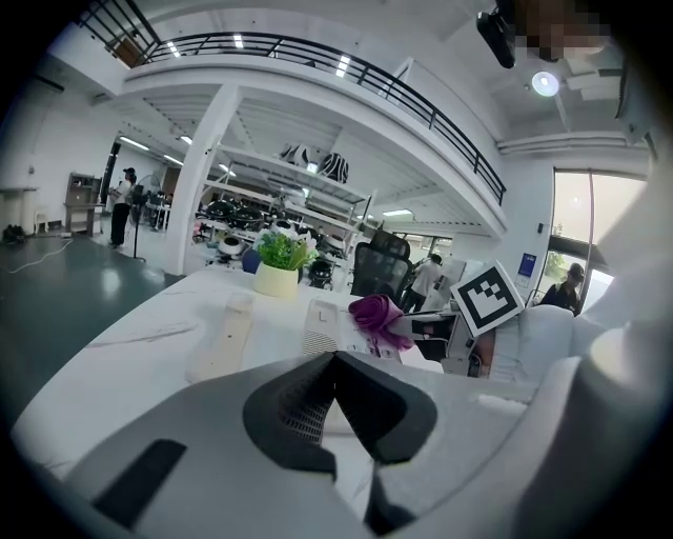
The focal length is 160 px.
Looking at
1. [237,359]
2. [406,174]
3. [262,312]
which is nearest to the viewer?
[237,359]

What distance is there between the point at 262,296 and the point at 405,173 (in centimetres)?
323.1

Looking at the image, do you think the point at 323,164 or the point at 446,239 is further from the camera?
the point at 446,239

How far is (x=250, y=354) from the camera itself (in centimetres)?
20.6

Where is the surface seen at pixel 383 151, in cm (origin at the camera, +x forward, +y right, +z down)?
(215.2, 79.0, -193.6)

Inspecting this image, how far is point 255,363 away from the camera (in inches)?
7.58

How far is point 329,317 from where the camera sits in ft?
0.89

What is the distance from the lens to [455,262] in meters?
3.09

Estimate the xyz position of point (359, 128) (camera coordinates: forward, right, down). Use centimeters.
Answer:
(152.9, 29.9, -171.2)

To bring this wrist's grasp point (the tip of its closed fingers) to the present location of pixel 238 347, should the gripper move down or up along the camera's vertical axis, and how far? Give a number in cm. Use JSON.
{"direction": "down", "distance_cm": 5.4}

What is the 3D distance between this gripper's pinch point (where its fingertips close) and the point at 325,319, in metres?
0.16

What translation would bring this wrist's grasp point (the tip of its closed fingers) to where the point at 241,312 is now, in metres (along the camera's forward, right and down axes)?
(0.126, -0.161, 0.015)

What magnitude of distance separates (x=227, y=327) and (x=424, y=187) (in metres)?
3.66

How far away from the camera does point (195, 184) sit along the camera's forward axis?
1.26m

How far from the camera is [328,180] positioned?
1.65 metres

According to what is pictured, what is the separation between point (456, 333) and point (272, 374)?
193mm

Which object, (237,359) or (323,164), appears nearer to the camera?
(237,359)

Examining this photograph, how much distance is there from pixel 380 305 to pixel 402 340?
0.236 ft

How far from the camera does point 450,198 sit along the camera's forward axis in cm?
260.9

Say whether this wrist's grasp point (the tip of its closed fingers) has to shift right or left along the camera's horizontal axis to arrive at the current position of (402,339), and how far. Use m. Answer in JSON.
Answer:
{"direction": "right", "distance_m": 0.103}

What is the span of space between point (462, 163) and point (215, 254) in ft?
12.05

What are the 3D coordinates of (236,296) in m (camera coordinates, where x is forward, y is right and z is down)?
(0.271, -0.185, 0.048)

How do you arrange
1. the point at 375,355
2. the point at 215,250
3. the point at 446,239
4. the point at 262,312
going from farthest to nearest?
the point at 446,239 → the point at 215,250 → the point at 262,312 → the point at 375,355

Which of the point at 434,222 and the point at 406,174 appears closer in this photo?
the point at 406,174

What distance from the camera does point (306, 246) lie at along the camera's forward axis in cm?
42.4

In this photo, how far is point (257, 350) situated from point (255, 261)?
96.2 cm

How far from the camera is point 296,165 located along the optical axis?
5.018 ft
